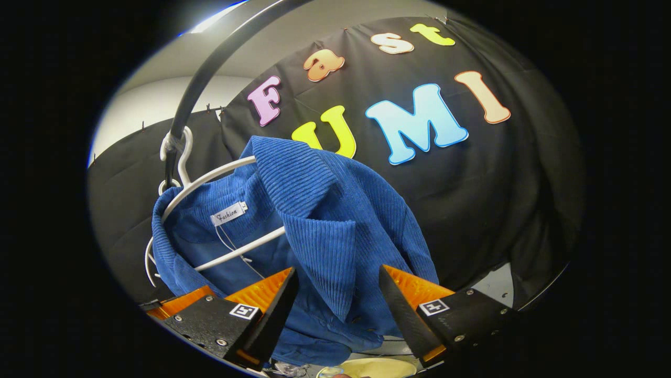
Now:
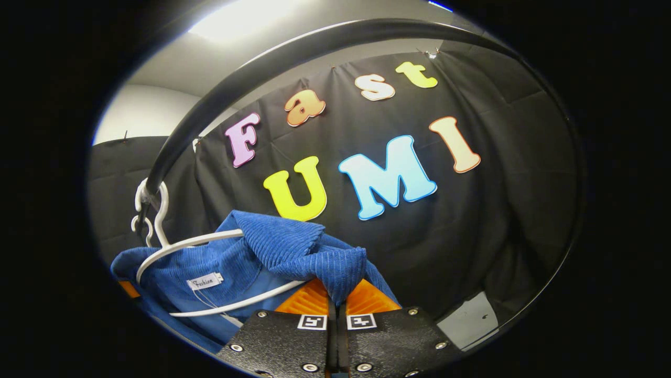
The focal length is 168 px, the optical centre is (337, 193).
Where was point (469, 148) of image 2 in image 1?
[498, 102]
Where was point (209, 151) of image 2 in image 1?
[234, 117]
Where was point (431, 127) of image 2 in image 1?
[456, 78]
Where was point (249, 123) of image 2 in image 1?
[270, 85]
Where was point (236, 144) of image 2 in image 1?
[260, 105]
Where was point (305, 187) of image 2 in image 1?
[334, 135]
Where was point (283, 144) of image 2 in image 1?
[307, 98]
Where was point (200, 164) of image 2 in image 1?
[227, 130]
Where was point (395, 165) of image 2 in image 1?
[423, 110]
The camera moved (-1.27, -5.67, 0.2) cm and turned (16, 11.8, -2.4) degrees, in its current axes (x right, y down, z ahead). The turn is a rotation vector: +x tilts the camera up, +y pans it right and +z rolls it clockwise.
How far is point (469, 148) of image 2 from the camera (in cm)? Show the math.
Same point in image 1: (498, 102)
Lens distortion: too large to triangulate
Depth by eye ~ 59.2 cm
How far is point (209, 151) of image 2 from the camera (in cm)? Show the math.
Same point in image 1: (234, 117)
Lens distortion: too large to triangulate
Depth by eye ~ 85.3 cm
